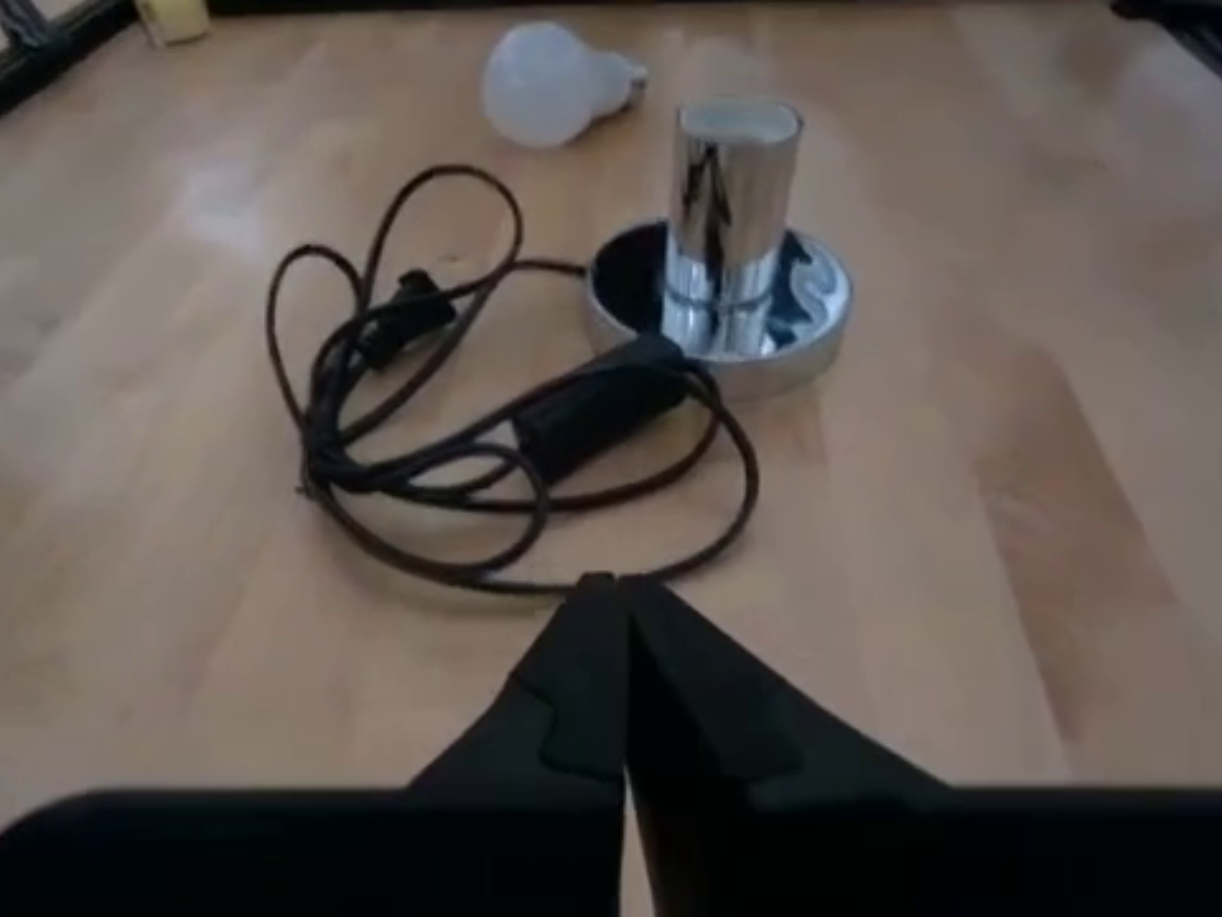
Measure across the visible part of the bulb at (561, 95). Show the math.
Actual span ≈ 6.6 cm
Edge pixels: (490, 61), (605, 116)
Span in the image = √((605 - 490)² + (116 - 61)²) = 127 px
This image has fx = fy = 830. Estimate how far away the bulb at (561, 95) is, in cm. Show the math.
Depth = focal length × actual span / span in the image = 830 × 6.6 / 127 = 43.1 cm
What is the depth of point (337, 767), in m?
0.203
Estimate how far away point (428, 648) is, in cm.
22.5
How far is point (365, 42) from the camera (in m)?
0.565
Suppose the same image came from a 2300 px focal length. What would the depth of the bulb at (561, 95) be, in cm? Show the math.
Depth = focal length × actual span / span in the image = 2300 × 6.6 / 127 = 119.5 cm
